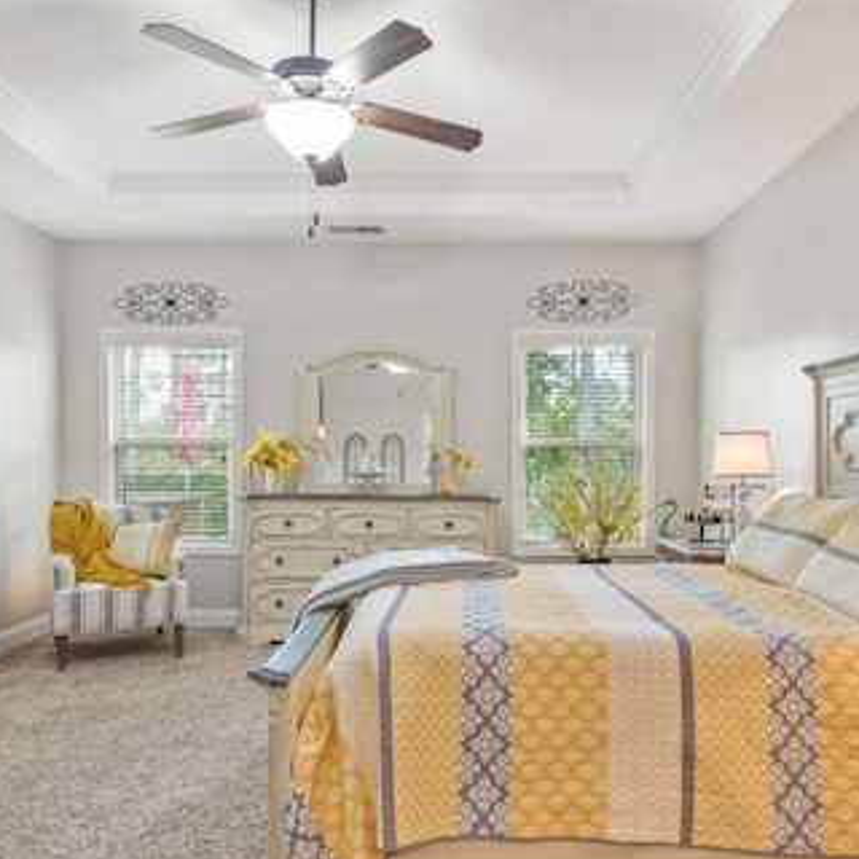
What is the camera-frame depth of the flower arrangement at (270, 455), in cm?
518.4
